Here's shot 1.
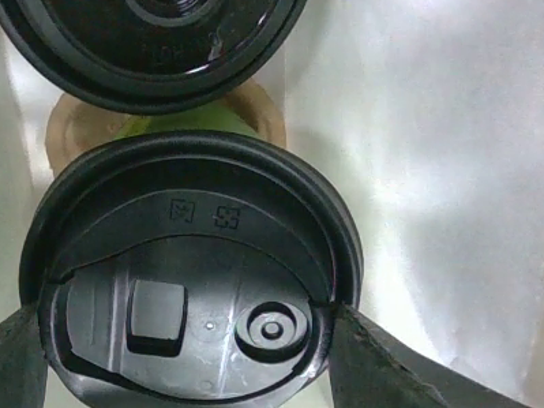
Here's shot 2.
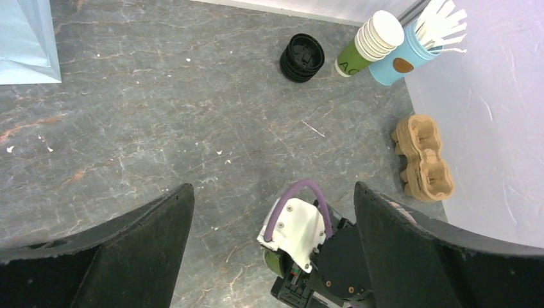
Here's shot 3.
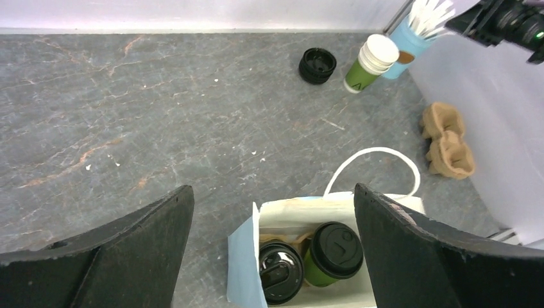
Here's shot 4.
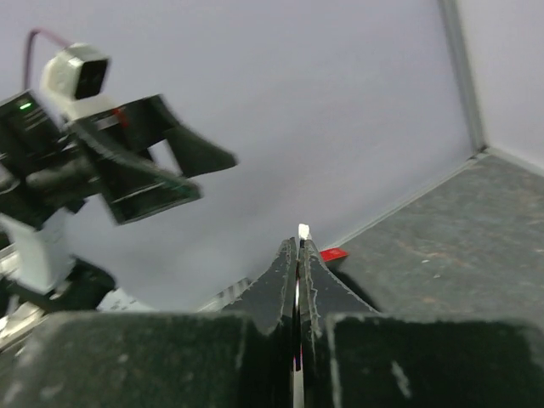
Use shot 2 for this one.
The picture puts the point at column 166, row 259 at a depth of 11.1 centimeters.
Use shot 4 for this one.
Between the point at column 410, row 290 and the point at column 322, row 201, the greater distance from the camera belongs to the point at column 322, row 201.
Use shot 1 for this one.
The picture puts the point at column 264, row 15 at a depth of 15.9 centimeters.
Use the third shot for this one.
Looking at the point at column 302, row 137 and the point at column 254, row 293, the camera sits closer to the point at column 254, row 293.
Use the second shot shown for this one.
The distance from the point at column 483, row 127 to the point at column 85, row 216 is 88.2 centimeters.
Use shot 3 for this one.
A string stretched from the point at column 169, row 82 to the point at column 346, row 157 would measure 45.1 centimeters.
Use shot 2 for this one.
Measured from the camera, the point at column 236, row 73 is 60.5 centimeters away.
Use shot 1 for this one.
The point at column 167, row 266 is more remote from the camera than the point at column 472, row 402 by 4.8 centimeters.
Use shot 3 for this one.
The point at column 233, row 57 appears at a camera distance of 70.4 centimeters.
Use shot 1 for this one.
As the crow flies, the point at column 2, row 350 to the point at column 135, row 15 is 9.3 centimeters.
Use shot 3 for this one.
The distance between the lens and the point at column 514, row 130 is 70.7 centimeters.
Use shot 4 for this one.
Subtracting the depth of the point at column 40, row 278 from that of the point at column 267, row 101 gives 24.2 centimeters.
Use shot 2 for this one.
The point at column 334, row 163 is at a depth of 65.1 centimeters.
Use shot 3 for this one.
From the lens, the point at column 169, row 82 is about 61.9 centimeters away.
